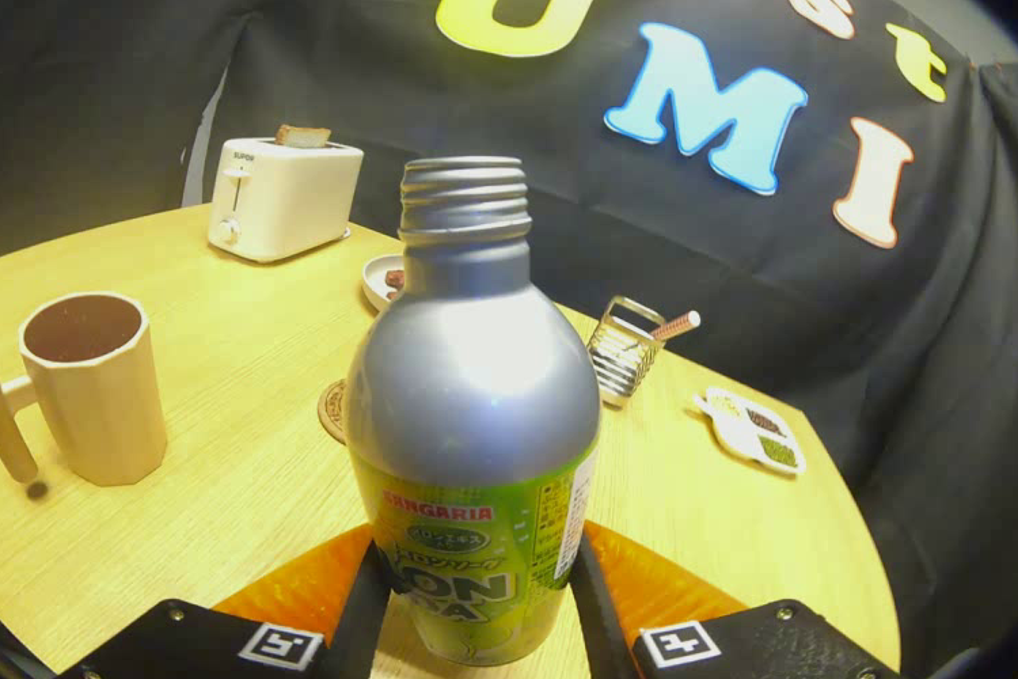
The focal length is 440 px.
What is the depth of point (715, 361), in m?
0.716
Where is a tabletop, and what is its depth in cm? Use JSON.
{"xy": [239, 524], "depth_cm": 20.6}
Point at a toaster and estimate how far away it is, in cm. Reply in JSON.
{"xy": [281, 197], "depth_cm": 46.0}
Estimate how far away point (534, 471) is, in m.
0.084
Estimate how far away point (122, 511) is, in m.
0.182
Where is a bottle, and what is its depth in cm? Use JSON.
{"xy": [473, 417], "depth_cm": 8.0}
